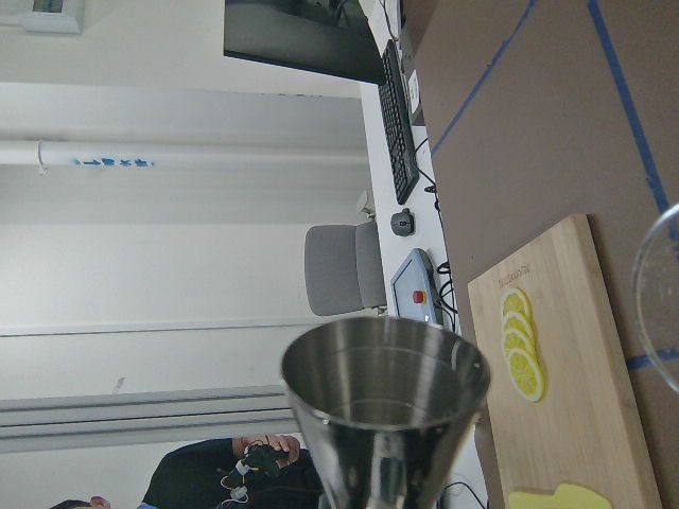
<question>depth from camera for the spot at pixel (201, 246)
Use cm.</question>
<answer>It's 271.7cm away.</answer>
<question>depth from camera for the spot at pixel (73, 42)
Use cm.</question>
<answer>It's 227.1cm away.</answer>
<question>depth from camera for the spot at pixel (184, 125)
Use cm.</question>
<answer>It's 248.6cm away.</answer>
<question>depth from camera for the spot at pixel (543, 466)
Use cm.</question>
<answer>It's 51.6cm away.</answer>
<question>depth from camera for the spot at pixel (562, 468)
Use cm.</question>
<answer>It's 48.5cm away.</answer>
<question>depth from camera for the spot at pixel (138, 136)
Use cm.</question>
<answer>It's 252.6cm away.</answer>
